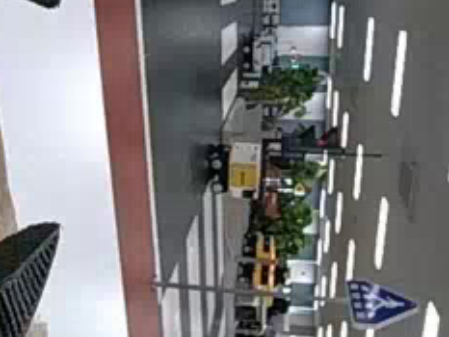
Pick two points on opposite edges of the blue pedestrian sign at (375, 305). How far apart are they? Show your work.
Actual size ≈ 49.6 cm
Edge pixels: (349, 305), (417, 305)
Apparent size = 417 - 349 = 68 px
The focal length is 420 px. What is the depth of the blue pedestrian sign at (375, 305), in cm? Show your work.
Depth = focal length * actual size / apparent size = 420 * 49.6 / 68 = 306.4 cm
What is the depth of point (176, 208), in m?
4.139
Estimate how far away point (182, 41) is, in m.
4.216
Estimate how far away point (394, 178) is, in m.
6.280
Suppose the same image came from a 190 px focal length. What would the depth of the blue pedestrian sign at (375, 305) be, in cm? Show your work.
Depth = focal length * actual size / apparent size = 190 * 49.6 / 68 = 138.6 cm
